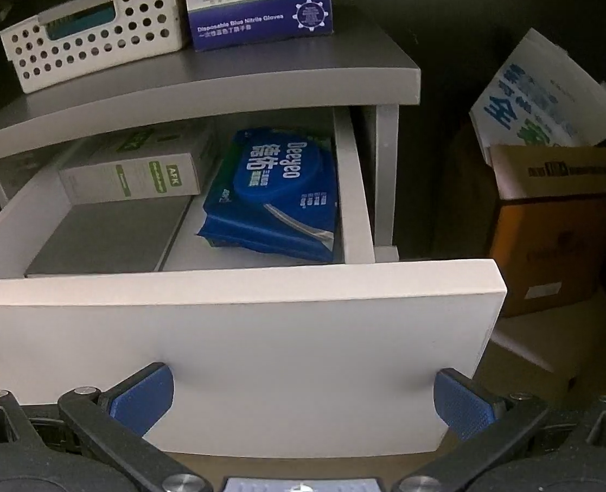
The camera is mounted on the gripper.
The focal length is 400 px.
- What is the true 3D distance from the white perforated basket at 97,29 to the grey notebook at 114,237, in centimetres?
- ~21.5 centimetres.
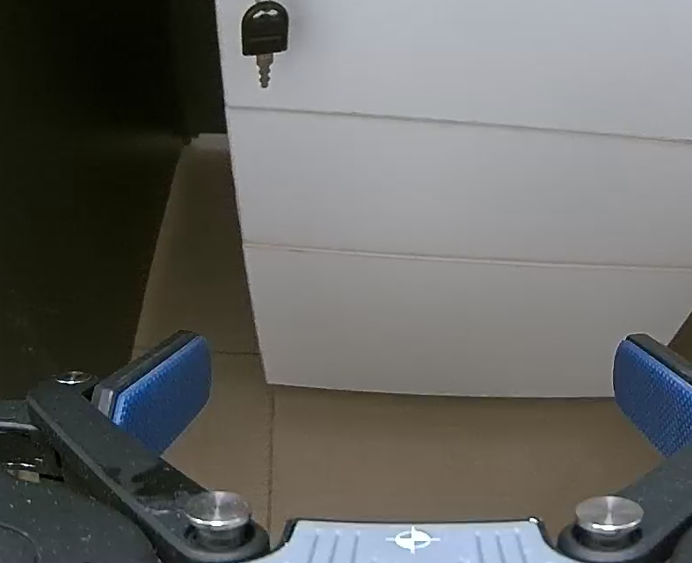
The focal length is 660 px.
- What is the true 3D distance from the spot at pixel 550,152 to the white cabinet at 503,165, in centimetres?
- ~3.4 centimetres.
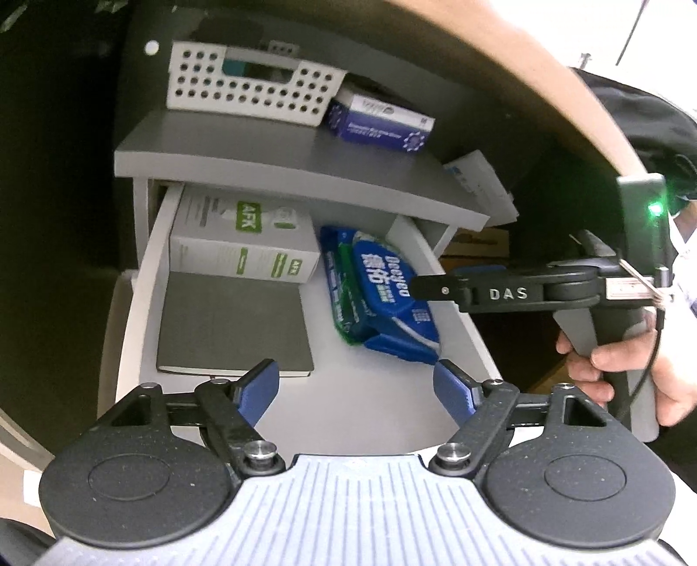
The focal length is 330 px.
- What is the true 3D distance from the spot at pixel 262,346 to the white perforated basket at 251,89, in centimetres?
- ~28.5 centimetres.
